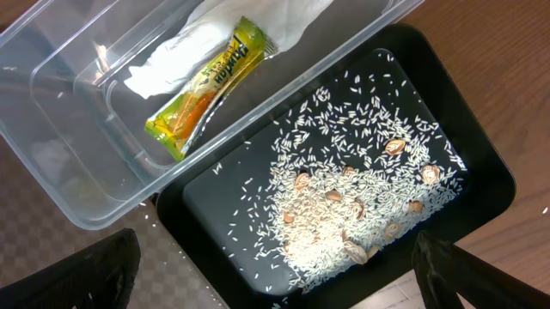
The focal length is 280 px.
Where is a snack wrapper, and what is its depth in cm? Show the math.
Location: (174, 124)
Edges: (161, 142), (263, 33)
Span in pixels = sqrt((263 - 161)^2 + (142 - 33)^2) = 149 px
Real span: about 13.3 cm
Depth = focal length * real span / span in pixels = 280 * 13.3 / 149 = 25.0 cm
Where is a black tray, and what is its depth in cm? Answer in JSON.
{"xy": [485, 198], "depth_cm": 25.9}
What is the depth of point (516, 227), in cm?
27.6
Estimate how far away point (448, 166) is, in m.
0.270
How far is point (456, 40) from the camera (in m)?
0.257
